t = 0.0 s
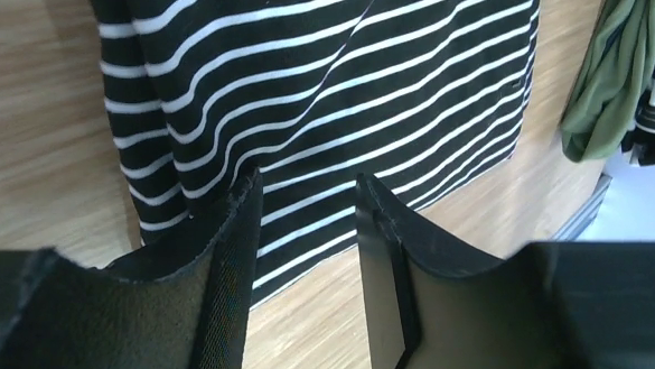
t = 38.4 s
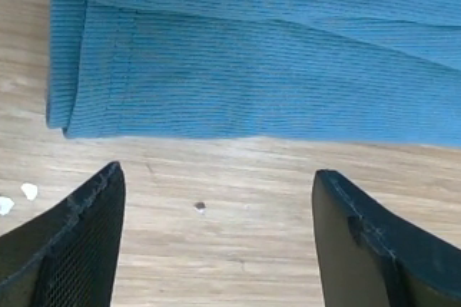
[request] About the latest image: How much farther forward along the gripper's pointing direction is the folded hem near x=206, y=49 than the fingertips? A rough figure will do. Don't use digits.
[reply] fifty-nine millimetres
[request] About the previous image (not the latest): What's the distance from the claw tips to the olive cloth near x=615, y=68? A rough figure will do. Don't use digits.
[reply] three hundred seven millimetres
